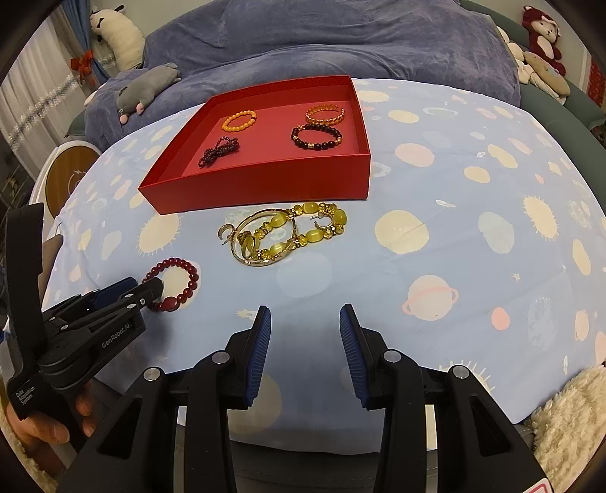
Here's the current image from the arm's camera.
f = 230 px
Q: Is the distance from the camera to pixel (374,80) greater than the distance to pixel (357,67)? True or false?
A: False.
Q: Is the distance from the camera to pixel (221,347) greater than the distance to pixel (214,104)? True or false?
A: False.
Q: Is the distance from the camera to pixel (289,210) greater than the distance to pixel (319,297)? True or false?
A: True.
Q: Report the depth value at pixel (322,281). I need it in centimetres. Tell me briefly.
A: 17.3 cm.
